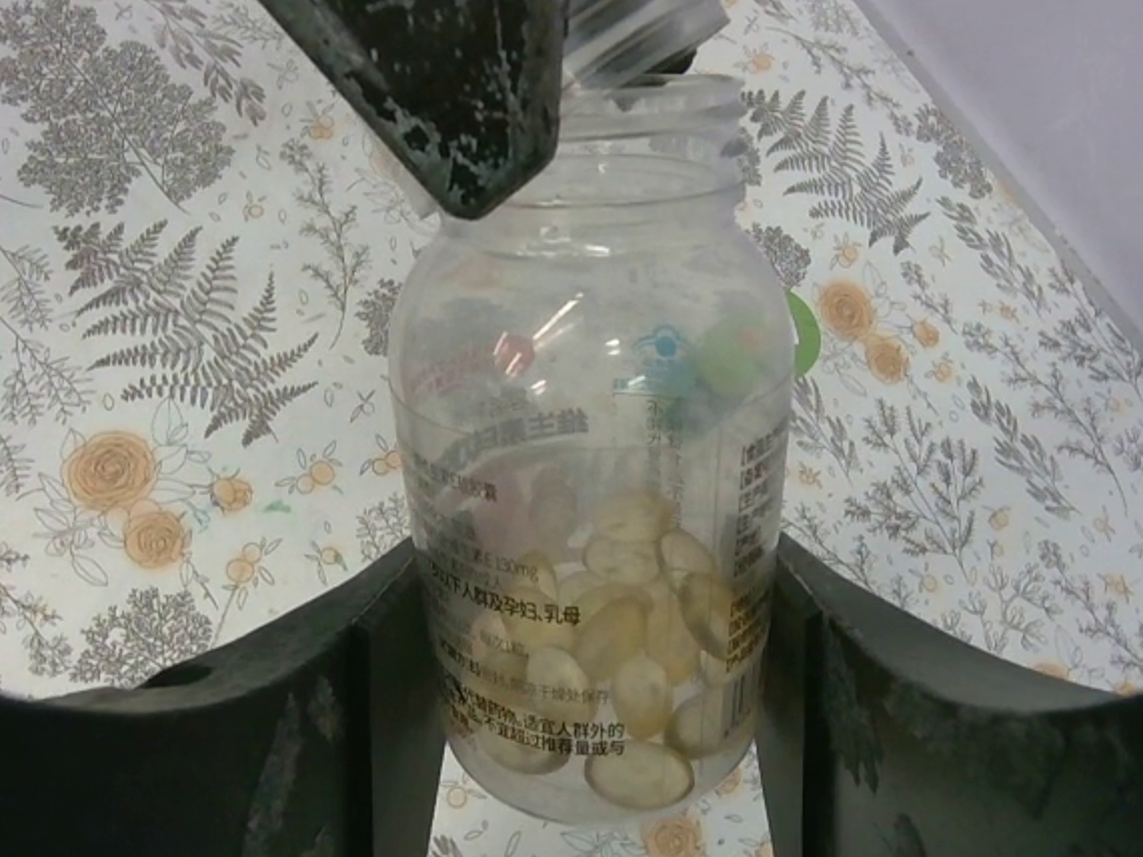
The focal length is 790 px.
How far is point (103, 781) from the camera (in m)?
0.048
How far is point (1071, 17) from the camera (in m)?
0.504
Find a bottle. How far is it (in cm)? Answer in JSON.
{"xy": [589, 357], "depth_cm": 8.5}
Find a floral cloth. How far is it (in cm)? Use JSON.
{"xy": [189, 237], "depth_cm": 42.4}
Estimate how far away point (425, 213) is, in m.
0.451
